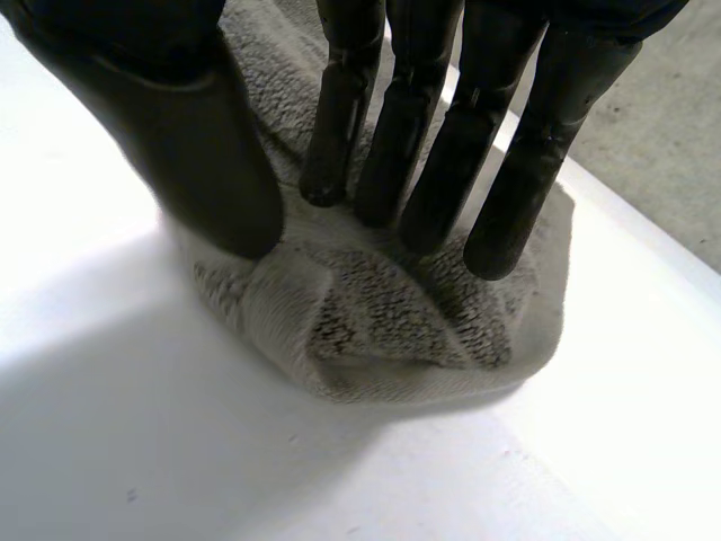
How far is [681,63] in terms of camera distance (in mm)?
512

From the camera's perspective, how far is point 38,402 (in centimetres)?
9.2

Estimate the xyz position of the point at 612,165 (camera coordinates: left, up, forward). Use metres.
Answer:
(-0.336, 0.133, 0.578)

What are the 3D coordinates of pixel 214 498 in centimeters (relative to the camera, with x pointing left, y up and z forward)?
(3.0, -4.9, 9.3)

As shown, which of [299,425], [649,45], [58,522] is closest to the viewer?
[58,522]

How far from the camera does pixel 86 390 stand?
0.315 ft

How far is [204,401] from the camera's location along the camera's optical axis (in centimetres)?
10.5

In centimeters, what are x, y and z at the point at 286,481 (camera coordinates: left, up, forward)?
(1.6, -5.0, 10.2)

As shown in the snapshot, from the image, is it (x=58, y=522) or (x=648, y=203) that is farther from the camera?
(x=648, y=203)

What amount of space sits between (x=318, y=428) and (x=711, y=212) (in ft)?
2.03

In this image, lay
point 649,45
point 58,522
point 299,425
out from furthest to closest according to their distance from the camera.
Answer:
point 649,45
point 299,425
point 58,522

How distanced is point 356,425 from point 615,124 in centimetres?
59.8

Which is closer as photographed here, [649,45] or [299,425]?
[299,425]

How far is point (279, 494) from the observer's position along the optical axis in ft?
0.33

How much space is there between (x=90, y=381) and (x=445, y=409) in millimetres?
97

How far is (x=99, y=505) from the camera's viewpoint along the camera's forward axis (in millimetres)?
84

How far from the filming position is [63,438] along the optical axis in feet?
0.29

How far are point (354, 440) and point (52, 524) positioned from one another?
0.07m

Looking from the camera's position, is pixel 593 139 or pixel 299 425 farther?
pixel 593 139

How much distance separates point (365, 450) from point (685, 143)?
60.4cm

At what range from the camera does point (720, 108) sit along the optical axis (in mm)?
504

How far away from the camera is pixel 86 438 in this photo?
0.09 metres

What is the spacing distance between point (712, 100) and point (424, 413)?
0.59 metres
